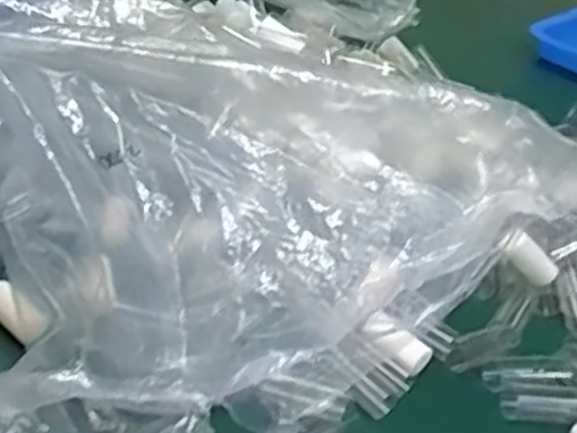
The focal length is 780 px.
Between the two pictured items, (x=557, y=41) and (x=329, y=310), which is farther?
(x=557, y=41)

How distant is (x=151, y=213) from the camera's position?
1.386 ft

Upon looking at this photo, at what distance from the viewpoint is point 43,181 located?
448 mm

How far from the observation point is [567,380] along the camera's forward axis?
51.2 centimetres

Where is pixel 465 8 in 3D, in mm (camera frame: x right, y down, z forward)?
(214, -256, 985)

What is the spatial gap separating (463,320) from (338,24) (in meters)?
0.478

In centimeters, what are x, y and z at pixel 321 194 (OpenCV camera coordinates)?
(1.7, -1.2, 43.4)

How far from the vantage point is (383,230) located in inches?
16.87

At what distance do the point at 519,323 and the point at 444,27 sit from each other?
0.544m

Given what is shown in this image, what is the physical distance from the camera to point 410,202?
442 mm

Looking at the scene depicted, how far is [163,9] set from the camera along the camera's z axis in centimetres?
55.7

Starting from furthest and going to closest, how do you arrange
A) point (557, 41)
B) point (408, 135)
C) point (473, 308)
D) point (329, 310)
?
1. point (557, 41)
2. point (408, 135)
3. point (473, 308)
4. point (329, 310)

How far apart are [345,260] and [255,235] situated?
0.048 metres

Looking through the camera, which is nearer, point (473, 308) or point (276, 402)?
point (276, 402)

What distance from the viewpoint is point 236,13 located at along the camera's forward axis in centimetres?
68.2

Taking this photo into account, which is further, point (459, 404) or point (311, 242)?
point (459, 404)

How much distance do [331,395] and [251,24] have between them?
0.369 metres

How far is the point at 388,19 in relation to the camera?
904mm

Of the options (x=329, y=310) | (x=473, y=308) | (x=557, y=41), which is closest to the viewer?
(x=329, y=310)

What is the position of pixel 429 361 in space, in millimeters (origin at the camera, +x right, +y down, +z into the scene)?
(85, 89, 504)

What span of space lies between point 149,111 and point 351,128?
8.87 inches

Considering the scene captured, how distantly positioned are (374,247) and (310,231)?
0.035 metres

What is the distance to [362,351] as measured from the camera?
0.431m
